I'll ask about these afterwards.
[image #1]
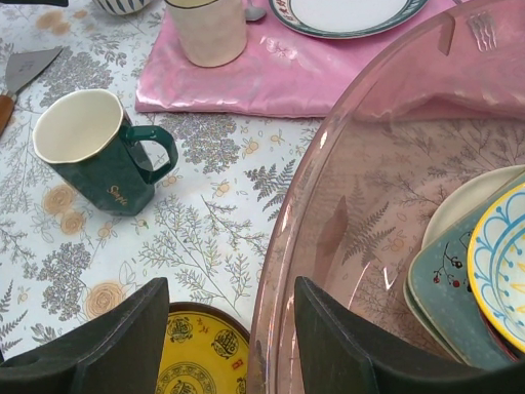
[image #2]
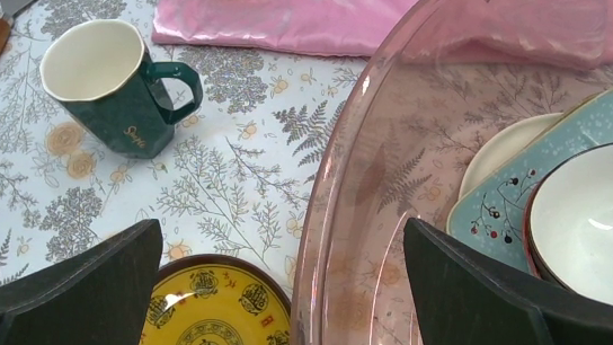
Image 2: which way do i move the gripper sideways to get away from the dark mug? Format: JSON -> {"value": "right"}
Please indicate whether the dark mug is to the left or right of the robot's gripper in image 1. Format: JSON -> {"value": "left"}
